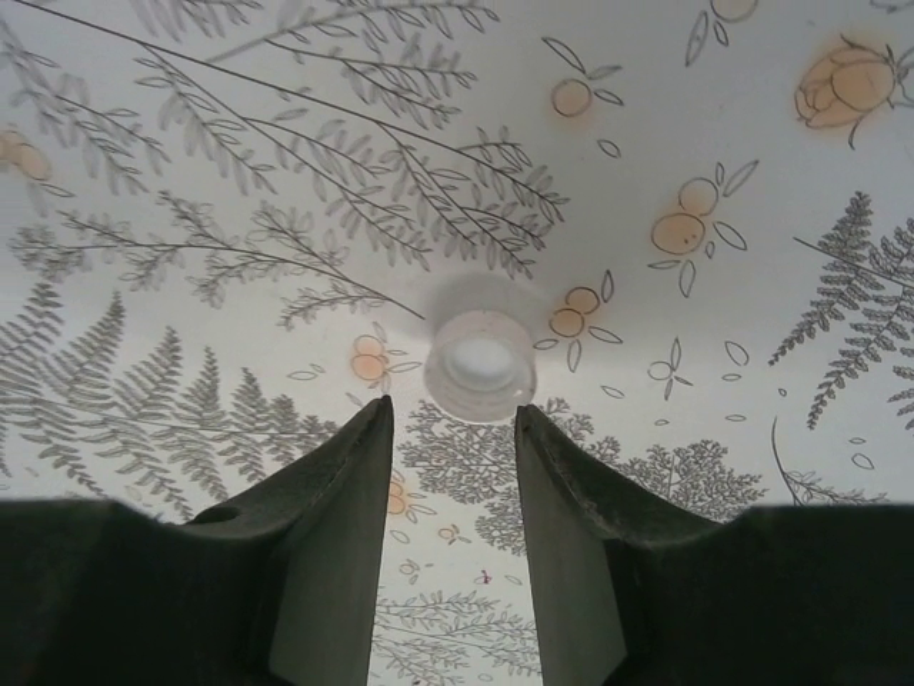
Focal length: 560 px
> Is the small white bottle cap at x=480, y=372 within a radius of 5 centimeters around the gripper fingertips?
Yes.
